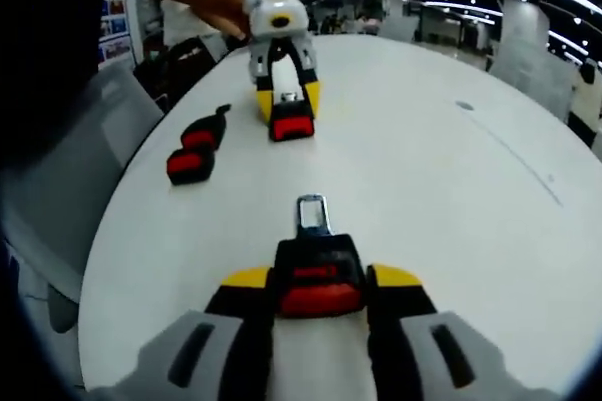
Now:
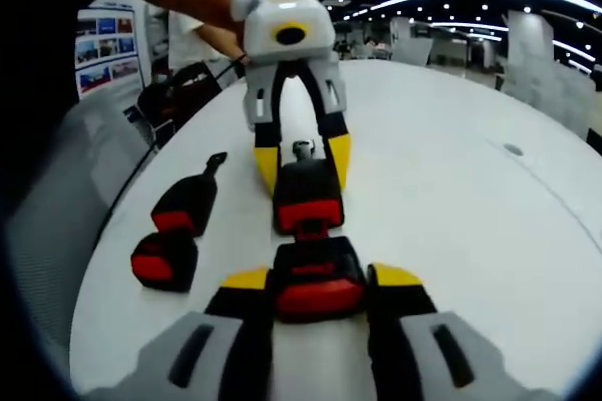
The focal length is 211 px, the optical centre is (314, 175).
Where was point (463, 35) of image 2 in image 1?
[457, 16]
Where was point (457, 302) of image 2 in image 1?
[390, 178]
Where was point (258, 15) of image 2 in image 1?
[260, 10]
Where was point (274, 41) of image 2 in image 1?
[270, 25]
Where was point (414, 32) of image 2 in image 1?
[407, 10]
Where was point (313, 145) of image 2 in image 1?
[295, 94]
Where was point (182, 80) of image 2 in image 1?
[177, 55]
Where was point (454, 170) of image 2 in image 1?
[403, 112]
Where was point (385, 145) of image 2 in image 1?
[352, 96]
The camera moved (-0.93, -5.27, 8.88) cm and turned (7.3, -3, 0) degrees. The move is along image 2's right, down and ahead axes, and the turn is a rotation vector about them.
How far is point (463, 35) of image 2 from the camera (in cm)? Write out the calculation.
Match in image 1: (457, 16)
Lens distortion: too large to triangulate
Depth ≈ 351.7 cm
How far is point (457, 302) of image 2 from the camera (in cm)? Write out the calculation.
Match in image 1: (390, 178)
Lens distortion: too large to triangulate
Depth ≈ 8.9 cm
